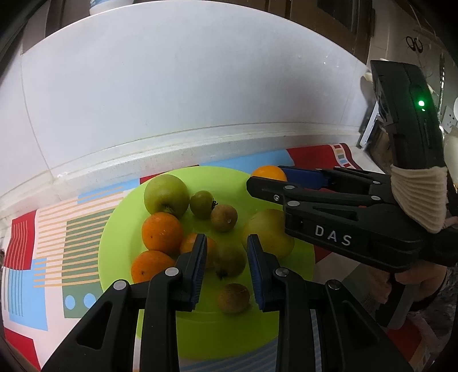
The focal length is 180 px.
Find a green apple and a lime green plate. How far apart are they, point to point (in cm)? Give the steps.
Green apple: pixel (166, 195), depth ~ 16.2 cm
Lime green plate: pixel (120, 229), depth ~ 16.0 cm
Gap across the image ~ 6.5 cm
Depth gap = 16.2 - 16.0 = 0.2 cm
Straight-line distance = sqrt(gap across the image**2 + depth gap**2) = sqrt(6.5**2 + 0.2**2) = 6.5 cm
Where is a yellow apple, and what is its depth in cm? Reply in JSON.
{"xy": [268, 232], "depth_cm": 13.9}
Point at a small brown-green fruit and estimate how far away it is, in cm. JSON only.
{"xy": [229, 259], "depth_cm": 14.2}
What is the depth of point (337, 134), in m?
0.34
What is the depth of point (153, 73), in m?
0.15
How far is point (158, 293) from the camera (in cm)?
6.3
